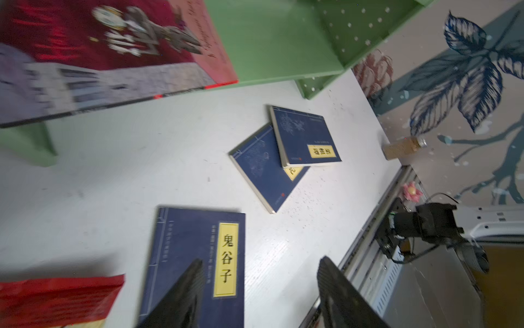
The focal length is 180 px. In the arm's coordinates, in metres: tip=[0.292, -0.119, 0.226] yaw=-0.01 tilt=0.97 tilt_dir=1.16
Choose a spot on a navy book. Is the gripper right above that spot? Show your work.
Navy book: pixel (204, 235)
Where the gripper would land: (189, 250)
Error right in the picture ≈ 0.019 m
Error up in the picture ≈ 0.018 m
Picture right, in the arm's axes = (cos(yaw), sin(yaw)) = (cos(-0.01), sin(-0.01)) = (1.000, -0.010)
Picture up, in the arm's axes = (-sin(yaw), cos(yaw)) = (0.010, 1.000)
Move = error right · picture right + error up · picture up = 0.019 · (1.000, -0.010) + 0.018 · (0.010, 1.000) = (0.019, 0.018) m
New position = tip + move = (0.292, -0.119) + (0.019, 0.018) = (0.311, -0.101) m
Distance to move = √(0.019² + 0.018²) = 0.026 m
Lined up (within 0.02 m)? 0.026 ≥ 0.02, so no
